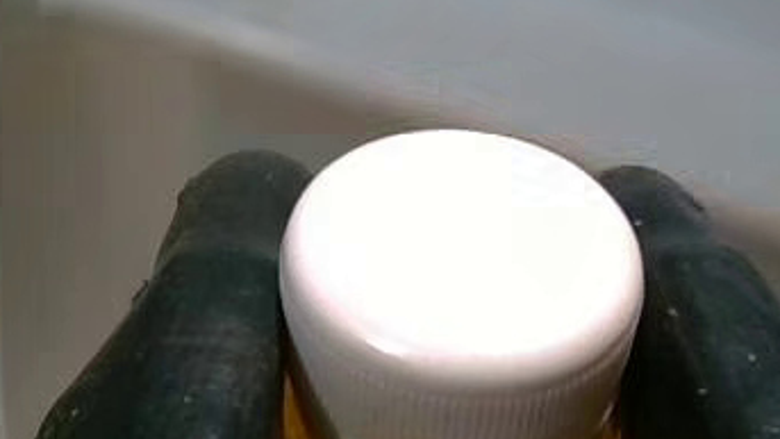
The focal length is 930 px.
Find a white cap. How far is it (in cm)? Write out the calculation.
Pixel: (462, 278)
Edges: (282, 256), (622, 359)
Size in pixels = sqrt((622 - 282)**2 + (359 - 256)**2) = 355 px
Real size ~ 2.6 cm
Distance from the camera = focal length * real size / size in pixels = 930 * 2.6 / 355 = 6.8 cm
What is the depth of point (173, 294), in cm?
6.9
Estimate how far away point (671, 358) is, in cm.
6.9
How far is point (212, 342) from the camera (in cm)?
6.4
